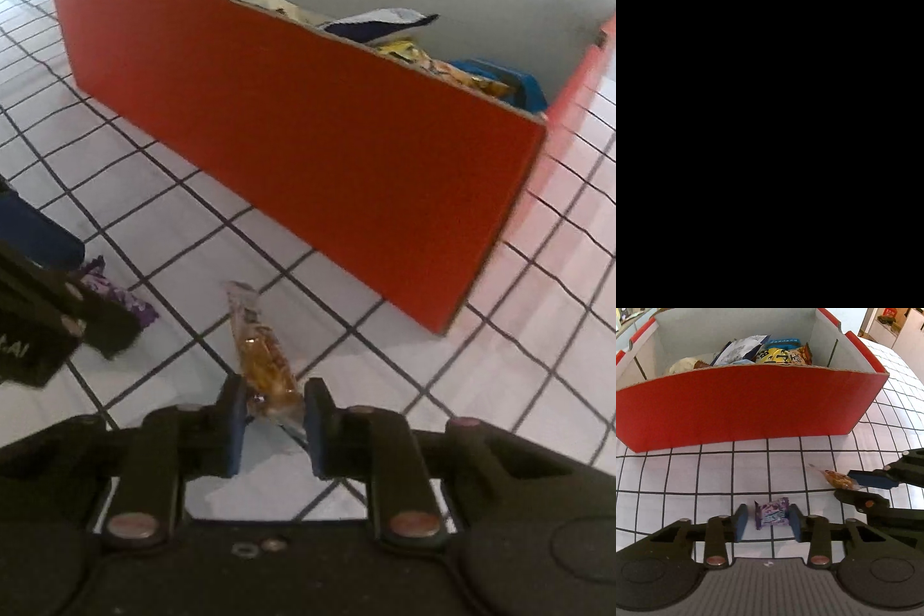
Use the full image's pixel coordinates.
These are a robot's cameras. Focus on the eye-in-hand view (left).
Give me the width of the orange candy seen at <264, 363>, please. Use meters.
0.014
